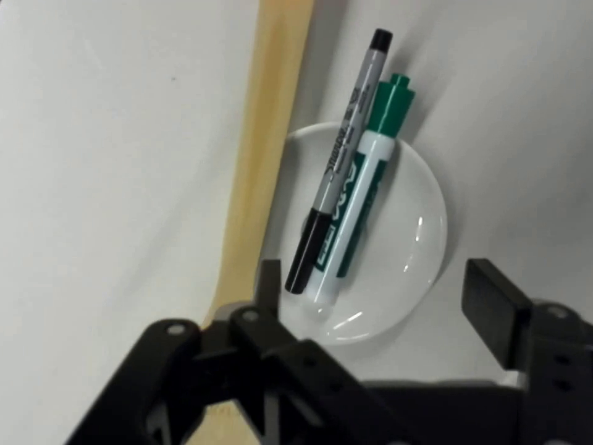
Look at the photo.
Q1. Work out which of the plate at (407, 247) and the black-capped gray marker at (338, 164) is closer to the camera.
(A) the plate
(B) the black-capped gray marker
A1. (B)

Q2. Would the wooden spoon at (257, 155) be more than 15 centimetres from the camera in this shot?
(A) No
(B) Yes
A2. (B)

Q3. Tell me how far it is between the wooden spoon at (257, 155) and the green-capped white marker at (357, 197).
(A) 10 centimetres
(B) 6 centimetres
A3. (B)

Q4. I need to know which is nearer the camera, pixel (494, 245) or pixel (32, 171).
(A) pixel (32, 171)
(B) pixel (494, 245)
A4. (A)

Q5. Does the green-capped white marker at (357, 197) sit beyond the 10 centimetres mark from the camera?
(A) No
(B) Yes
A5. (B)

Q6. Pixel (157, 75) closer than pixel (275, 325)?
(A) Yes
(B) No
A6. (B)

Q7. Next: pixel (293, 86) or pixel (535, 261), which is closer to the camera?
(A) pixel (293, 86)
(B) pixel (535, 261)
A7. (A)

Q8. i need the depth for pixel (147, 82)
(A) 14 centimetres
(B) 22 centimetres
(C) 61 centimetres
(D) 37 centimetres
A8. (B)

